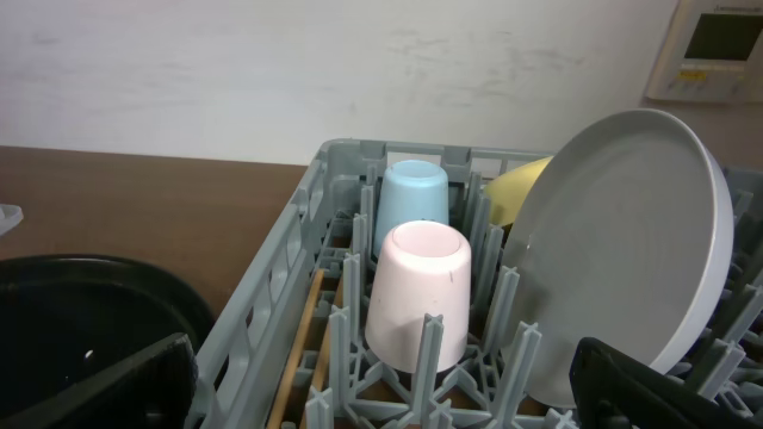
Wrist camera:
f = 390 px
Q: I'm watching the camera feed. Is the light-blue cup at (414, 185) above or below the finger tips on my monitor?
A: above
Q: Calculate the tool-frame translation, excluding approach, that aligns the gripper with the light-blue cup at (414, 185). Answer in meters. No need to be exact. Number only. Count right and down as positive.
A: +0.03, +0.04
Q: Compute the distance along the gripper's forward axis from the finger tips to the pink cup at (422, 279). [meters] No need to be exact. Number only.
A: 0.12
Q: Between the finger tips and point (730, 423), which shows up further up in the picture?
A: the finger tips
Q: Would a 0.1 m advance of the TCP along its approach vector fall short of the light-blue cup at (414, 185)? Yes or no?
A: yes
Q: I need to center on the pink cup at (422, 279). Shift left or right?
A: right
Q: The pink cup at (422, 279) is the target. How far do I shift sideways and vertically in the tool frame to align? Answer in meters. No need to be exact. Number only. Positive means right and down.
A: +0.03, +0.06
